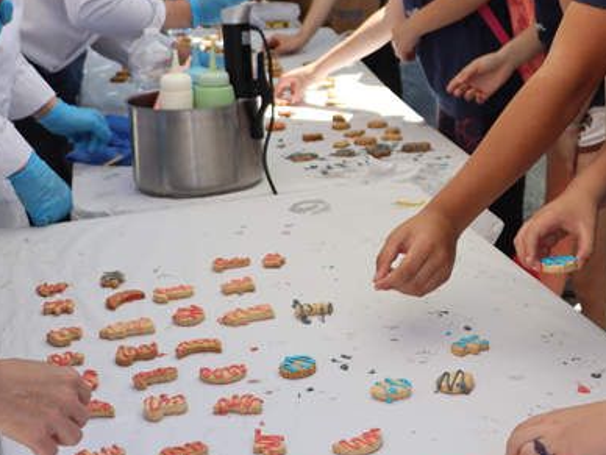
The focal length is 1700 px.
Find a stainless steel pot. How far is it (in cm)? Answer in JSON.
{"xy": [194, 149], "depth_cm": 240.5}
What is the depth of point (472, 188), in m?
1.973
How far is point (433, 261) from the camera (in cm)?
189.0
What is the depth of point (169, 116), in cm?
238.3
